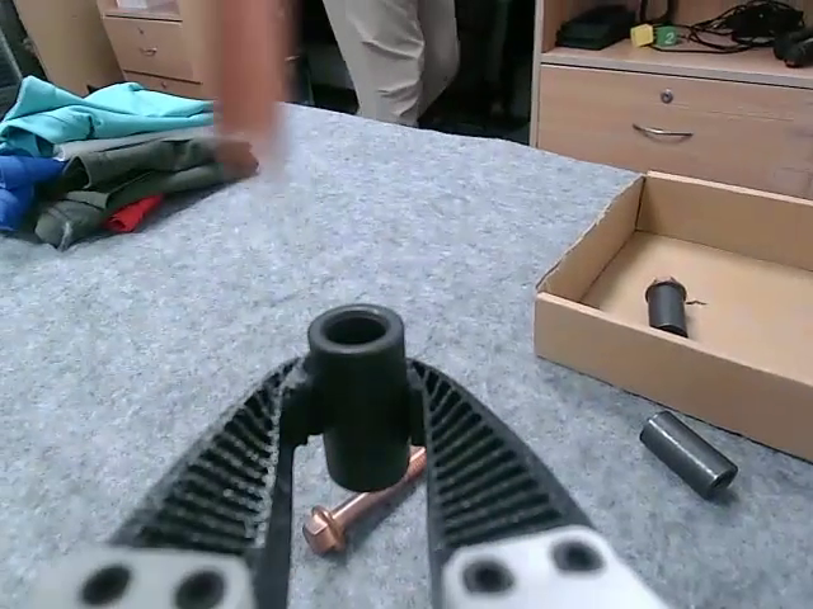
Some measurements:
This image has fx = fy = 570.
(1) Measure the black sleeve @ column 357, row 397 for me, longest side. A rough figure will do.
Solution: 4 centimeters.
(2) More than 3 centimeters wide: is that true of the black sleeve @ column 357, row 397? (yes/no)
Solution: No.
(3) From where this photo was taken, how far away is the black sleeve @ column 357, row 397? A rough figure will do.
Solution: 12 centimeters.
